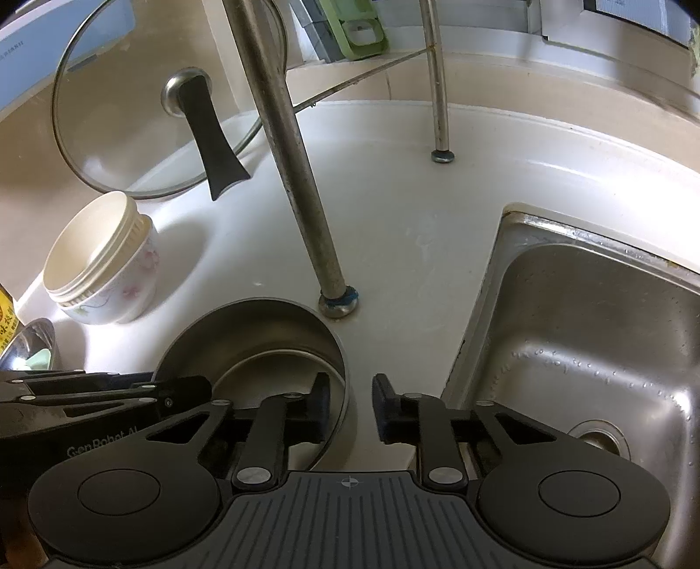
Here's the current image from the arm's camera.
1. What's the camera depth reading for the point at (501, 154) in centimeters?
33.9 centimetres
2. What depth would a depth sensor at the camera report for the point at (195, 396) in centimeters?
16.3 centimetres
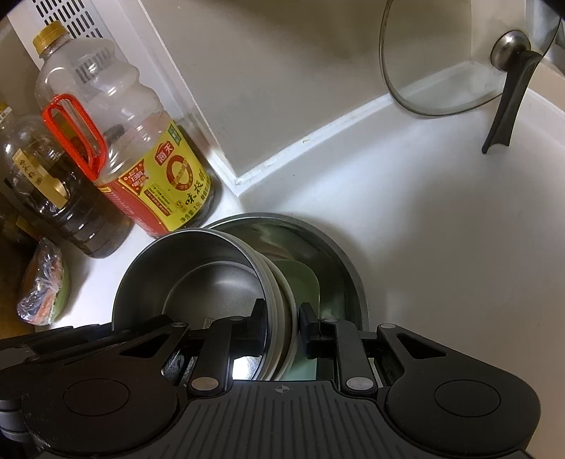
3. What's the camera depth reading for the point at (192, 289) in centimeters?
17.6 centimetres
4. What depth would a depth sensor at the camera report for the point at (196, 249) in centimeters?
16.5 centimetres
